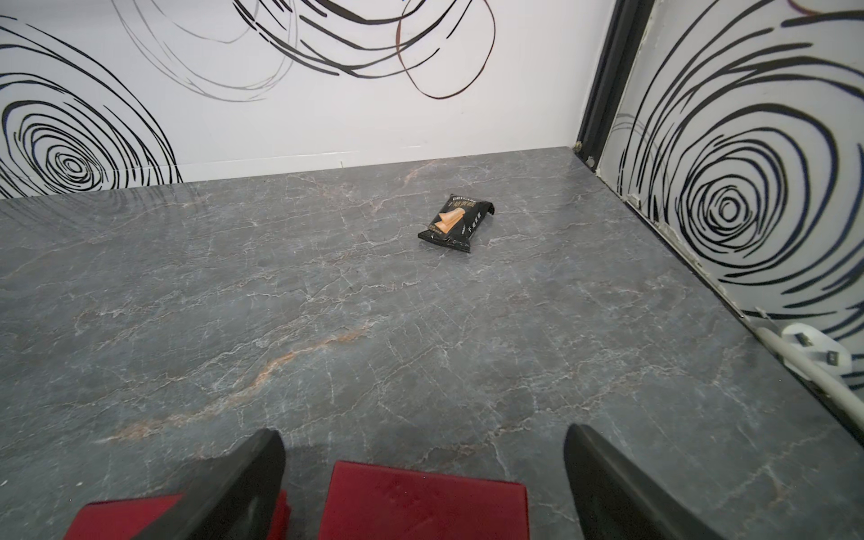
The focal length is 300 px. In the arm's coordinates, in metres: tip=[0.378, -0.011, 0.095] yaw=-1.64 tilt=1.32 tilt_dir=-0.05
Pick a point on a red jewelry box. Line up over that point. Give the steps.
Red jewelry box: at (427, 500)
Going straight down, the gripper lands at: (431, 490)
Gap right in the picture: about -0.002 m
Gap up in the picture: about -0.003 m
Picture right, in the arm's axes = (cos(yaw), sin(yaw)) = (cos(-1.64), sin(-1.64)) = (-0.069, -0.998)
Picture up, in the arm's axes = (-sin(yaw), cos(yaw)) = (0.998, -0.069)
Move = gap right * picture right + gap up * picture up = -0.002 * (-0.069, -0.998) + (-0.003) * (0.998, -0.069) = (-0.003, 0.002) m
New position = tip + move = (0.378, -0.011) + (-0.003, 0.002) = (0.375, -0.009) m
Length of the move = sqrt((-0.003)^2 + 0.002^2) = 0.004 m
Lined up before moving (within 0.02 m)? 0.004 < 0.02, so yes
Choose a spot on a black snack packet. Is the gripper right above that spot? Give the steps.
Black snack packet: at (455, 222)
Going straight down, the gripper lands at: (431, 490)
Gap right in the picture: about 0.025 m
Gap up in the picture: about 0.205 m
Picture right, in the arm's axes = (cos(yaw), sin(yaw)) = (cos(-1.64), sin(-1.64)) = (-0.069, -0.998)
Picture up, in the arm's axes = (-sin(yaw), cos(yaw)) = (0.998, -0.069)
Move = gap right * picture right + gap up * picture up = 0.025 * (-0.069, -0.998) + 0.205 * (0.998, -0.069) = (0.203, -0.039) m
New position = tip + move = (0.378, -0.011) + (0.203, -0.039) = (0.581, -0.050) m
Length of the move = sqrt(0.203^2 + (-0.039)^2) = 0.207 m
Lined up (within 0.02 m)? 0.207 >= 0.02, so no
